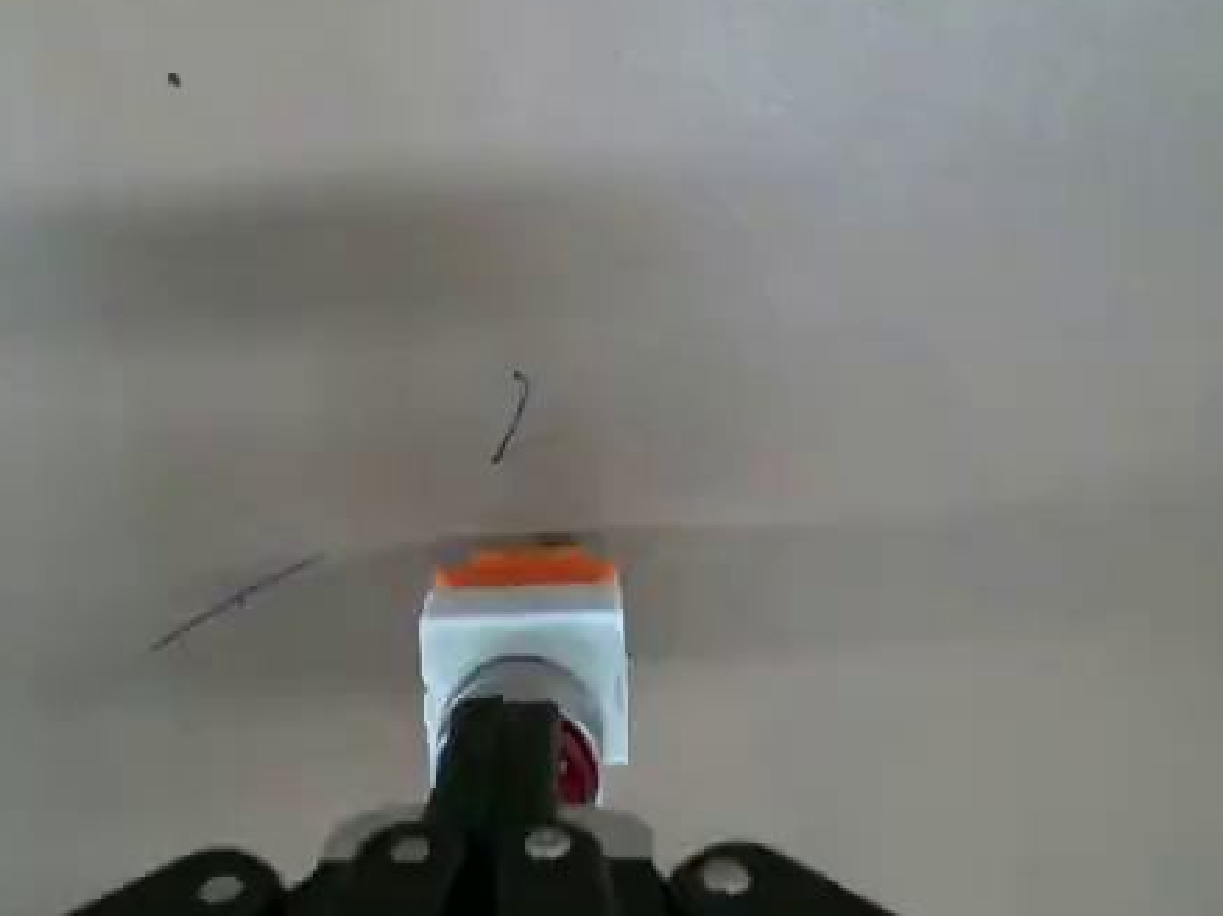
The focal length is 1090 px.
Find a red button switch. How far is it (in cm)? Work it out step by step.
Position in the image: (520, 657)
Edge pixels: (423, 671), (626, 671)
Size in the image = 626 - 423 = 203 px
Physical size ≈ 3.6 cm
Distance = focal length · physical size / size in the image = 1090 · 3.6 / 203 = 19.3 cm
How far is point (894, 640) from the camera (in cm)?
24.3
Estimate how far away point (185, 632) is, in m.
0.242
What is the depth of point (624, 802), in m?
0.251
